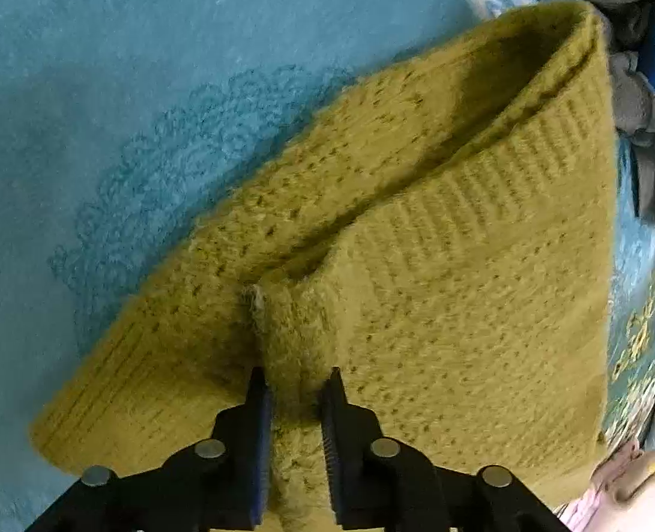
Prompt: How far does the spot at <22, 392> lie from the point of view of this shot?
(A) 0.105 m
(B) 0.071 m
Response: A

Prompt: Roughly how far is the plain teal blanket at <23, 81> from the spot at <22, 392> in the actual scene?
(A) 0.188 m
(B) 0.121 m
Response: B

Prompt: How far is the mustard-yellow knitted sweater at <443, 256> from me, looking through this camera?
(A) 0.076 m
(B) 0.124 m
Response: B

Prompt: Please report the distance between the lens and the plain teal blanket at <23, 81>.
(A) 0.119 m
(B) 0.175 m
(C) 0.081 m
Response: C

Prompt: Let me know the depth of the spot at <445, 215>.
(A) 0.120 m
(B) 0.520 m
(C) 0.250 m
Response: A

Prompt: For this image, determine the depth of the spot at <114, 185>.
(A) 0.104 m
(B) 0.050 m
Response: A

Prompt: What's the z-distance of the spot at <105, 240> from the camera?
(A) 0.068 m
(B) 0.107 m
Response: B

